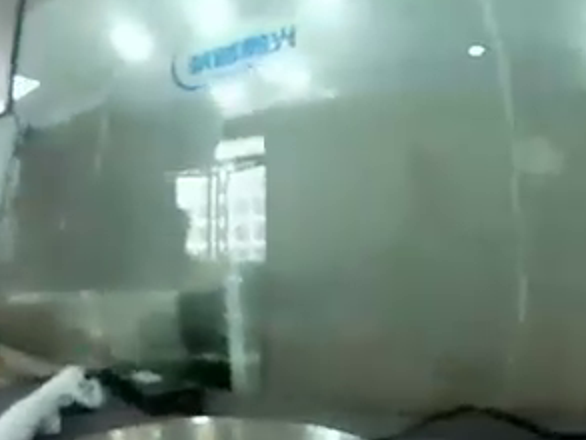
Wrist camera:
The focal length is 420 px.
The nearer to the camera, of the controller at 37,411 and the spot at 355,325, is the controller at 37,411.
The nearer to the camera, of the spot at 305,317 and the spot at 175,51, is the spot at 305,317.
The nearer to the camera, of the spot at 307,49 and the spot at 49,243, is the spot at 307,49.
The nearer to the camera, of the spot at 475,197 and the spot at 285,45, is the spot at 475,197.
